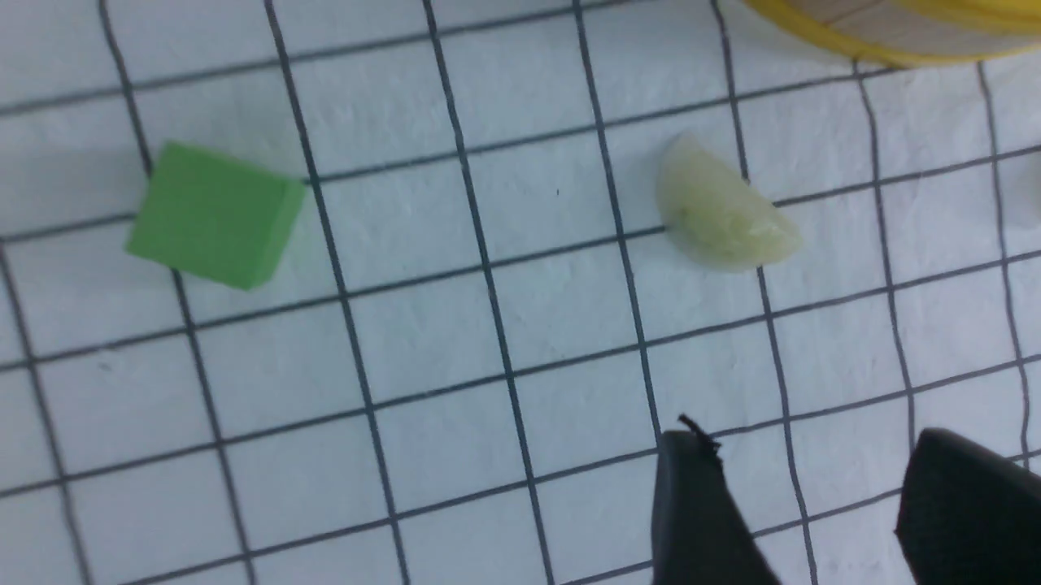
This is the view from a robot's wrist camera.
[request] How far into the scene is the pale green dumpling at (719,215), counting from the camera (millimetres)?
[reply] approximately 264mm
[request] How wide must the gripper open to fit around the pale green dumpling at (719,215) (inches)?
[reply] approximately 1.3in
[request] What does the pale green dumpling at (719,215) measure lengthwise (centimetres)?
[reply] approximately 5.5cm
